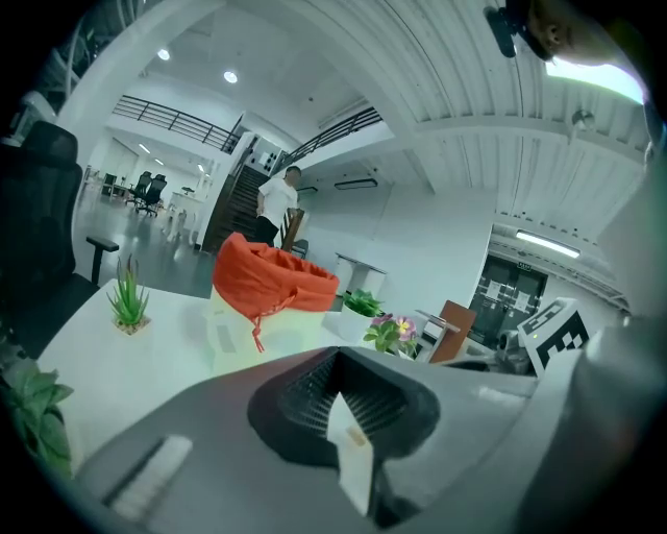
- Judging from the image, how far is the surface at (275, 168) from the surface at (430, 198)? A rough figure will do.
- 5.4 metres.
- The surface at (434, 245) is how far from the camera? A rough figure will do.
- 2.2 metres.
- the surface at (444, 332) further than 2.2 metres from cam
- Nope.
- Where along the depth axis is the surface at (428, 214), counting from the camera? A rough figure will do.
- 2.3 metres.
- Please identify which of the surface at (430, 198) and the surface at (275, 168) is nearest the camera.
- The surface at (430, 198).
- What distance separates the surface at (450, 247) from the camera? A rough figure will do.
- 2.0 metres.
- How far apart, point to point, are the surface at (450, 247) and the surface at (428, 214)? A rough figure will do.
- 0.7 metres.
